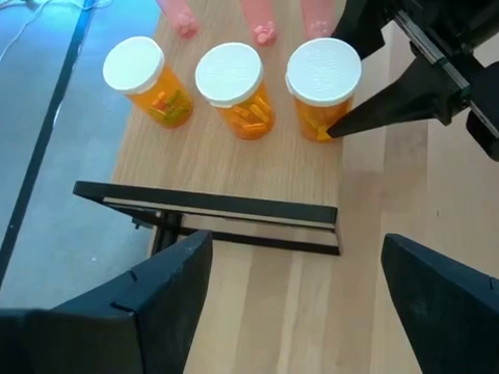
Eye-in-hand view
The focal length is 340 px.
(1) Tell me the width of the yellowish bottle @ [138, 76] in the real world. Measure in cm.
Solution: 3.9cm
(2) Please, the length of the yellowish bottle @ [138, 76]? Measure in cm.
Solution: 7.8cm
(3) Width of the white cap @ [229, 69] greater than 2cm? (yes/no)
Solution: yes
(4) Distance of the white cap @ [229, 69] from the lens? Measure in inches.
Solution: 8.9in
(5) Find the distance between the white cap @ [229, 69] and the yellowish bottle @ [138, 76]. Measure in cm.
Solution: 7.0cm
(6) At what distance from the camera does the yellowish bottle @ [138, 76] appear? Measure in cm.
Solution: 24.5cm
